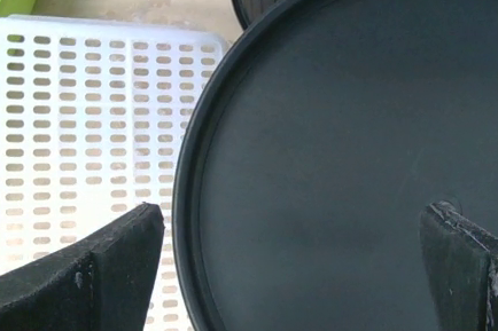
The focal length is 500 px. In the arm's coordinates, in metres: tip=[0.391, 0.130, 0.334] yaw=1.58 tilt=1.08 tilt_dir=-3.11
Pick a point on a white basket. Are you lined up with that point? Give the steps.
White basket: at (57, 97)
Spot straight below the gripper: (296, 226)
Offset right in the image ≈ -0.161 m
Offset up in the image ≈ 0.089 m
Image right, in the arm's axes = (cos(yaw), sin(yaw)) = (cos(1.58), sin(1.58)) = (-0.009, 1.000)
Image up, in the arm's axes = (-sin(yaw), cos(yaw)) = (-1.000, -0.009)
Move = offset right * image right + offset up * image up = -0.161 * (-0.009, 1.000) + 0.089 * (-1.000, -0.009) = (-0.088, -0.162) m
Goal = tip + move = (0.391, 0.130) + (-0.088, -0.162) = (0.303, -0.032) m
Length of the move = sqrt((-0.088)^2 + (-0.162)^2) = 0.184 m
Lined up (within 0.02 m)? 0.184 >= 0.02, so no
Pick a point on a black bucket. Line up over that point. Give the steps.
Black bucket: at (445, 77)
Spot straight below the gripper: (296, 226)
Offset right in the image ≈ 0.068 m
Offset up in the image ≈ 0.066 m
Image right, in the arm's axes = (cos(yaw), sin(yaw)) = (cos(1.58), sin(1.58)) = (-0.009, 1.000)
Image up, in the arm's axes = (-sin(yaw), cos(yaw)) = (-1.000, -0.009)
Move = offset right * image right + offset up * image up = 0.068 * (-0.009, 1.000) + 0.066 * (-1.000, -0.009) = (-0.067, 0.067) m
Goal = tip + move = (0.391, 0.130) + (-0.067, 0.067) = (0.324, 0.197) m
Length of the move = sqrt((-0.067)^2 + 0.067^2) = 0.095 m
Lined up already (within 0.02 m)? 0.095 >= 0.02, so no
